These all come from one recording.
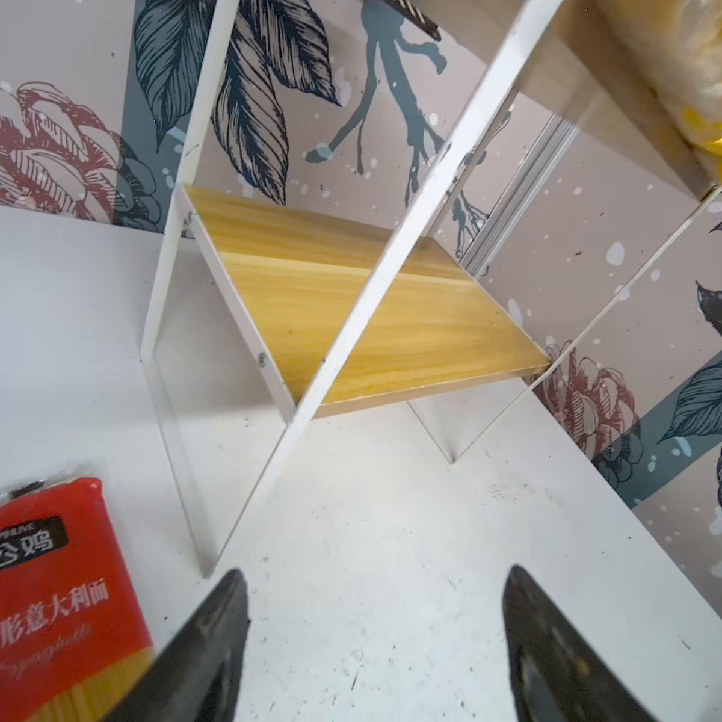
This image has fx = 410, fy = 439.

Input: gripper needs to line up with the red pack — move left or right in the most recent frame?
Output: left
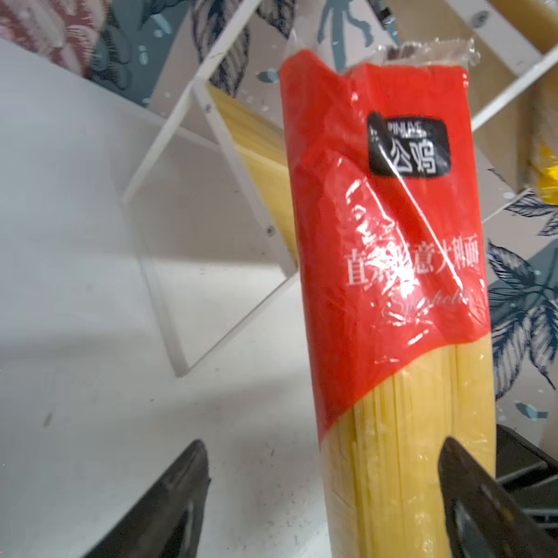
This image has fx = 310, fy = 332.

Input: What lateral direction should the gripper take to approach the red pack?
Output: right
